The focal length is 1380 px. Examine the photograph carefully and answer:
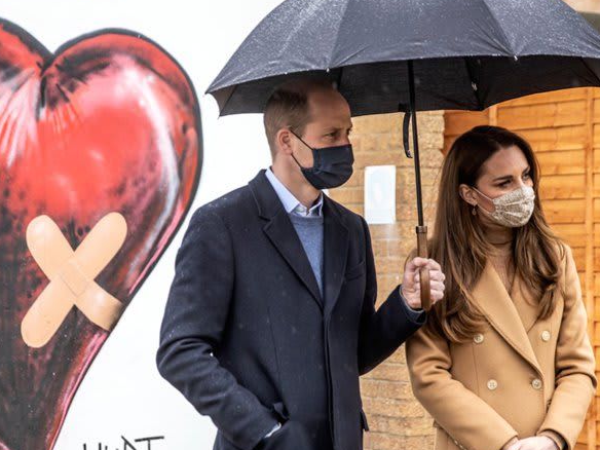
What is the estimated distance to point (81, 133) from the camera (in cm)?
669

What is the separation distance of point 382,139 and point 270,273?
3.60 meters

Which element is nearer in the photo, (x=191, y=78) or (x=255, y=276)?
(x=255, y=276)

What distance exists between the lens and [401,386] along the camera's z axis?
283 inches

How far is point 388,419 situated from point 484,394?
3.23 meters

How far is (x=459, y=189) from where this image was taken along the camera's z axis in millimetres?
4141

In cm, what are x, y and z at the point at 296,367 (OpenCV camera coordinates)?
(-1, 38, 371)

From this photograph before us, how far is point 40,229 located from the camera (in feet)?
21.5

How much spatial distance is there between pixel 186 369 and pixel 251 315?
241mm

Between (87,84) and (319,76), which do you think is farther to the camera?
(87,84)

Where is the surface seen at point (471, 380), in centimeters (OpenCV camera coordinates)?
(50, 45, 408)

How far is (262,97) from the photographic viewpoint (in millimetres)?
4270

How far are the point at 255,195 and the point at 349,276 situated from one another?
0.35 m

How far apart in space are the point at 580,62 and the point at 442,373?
1010mm

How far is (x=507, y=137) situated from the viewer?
13.5 ft

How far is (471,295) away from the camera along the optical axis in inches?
160

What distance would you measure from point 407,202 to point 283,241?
3.52 m

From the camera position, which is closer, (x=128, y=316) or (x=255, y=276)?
(x=255, y=276)

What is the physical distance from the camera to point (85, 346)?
6.69 meters

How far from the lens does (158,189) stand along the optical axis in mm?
6954

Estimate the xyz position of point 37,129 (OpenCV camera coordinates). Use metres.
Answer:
(-1.25, -0.45, 6.55)
